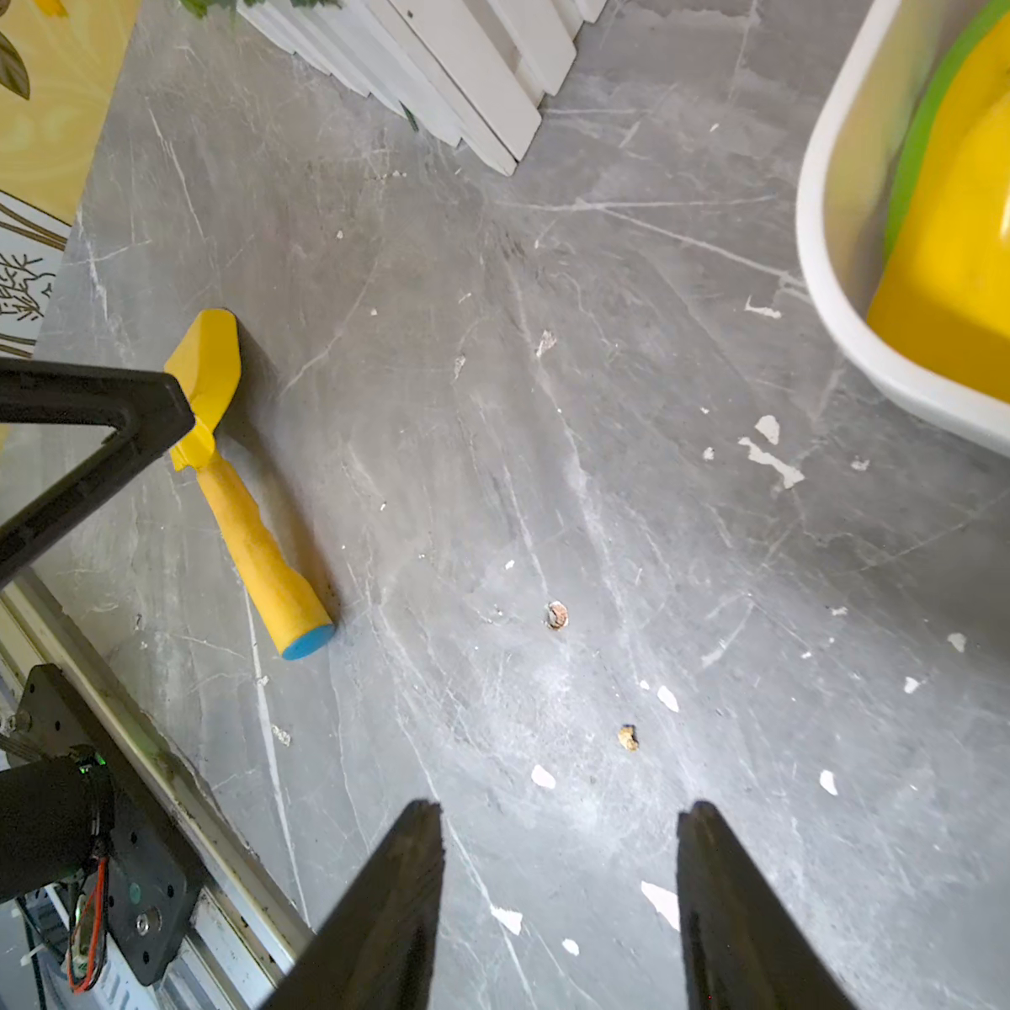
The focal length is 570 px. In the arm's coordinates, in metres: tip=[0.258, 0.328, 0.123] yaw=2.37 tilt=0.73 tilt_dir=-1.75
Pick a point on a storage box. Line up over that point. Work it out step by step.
Storage box: at (821, 244)
Where the gripper would land: (701, 704)
Error right in the image ≈ 0.045 m
Error up in the image ≈ 0.111 m
Image right, in the arm's axes = (cos(yaw), sin(yaw)) = (cos(2.37), sin(2.37)) = (-0.717, 0.697)
Image up, in the arm's axes = (-sin(yaw), cos(yaw)) = (-0.697, -0.717)
Move = error right × image right + error up × image up = 0.045 × (-0.717, 0.697) + 0.111 × (-0.697, -0.717) = (-0.110, -0.048) m
Goal = tip + move = (0.258, 0.328) + (-0.110, -0.048) = (0.148, 0.280) m
Distance to move = √((-0.110)² + (-0.048)²) = 0.120 m
Lined up already (within 0.02 m)? 0.120 ≥ 0.02, so no
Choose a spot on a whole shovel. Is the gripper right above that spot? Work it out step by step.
Whole shovel: at (239, 500)
Where the gripper would land: (701, 704)
Error right in the image ≈ -0.215 m
Error up in the image ≈ 0.076 m
Image right, in the arm's axes = (cos(yaw), sin(yaw)) = (cos(2.37), sin(2.37)) = (-0.717, 0.697)
Image up, in the arm's axes = (-sin(yaw), cos(yaw)) = (-0.697, -0.717)
Move = error right × image right + error up × image up = -0.215 × (-0.717, 0.697) + 0.076 × (-0.697, -0.717) = (0.101, -0.204) m
Goal = tip + move = (0.258, 0.328) + (0.101, -0.204) = (0.359, 0.124) m
Distance to move = √(0.101² + (-0.204)²) = 0.228 m
Lined up (within 0.02 m)? 0.228 ≥ 0.02, so no
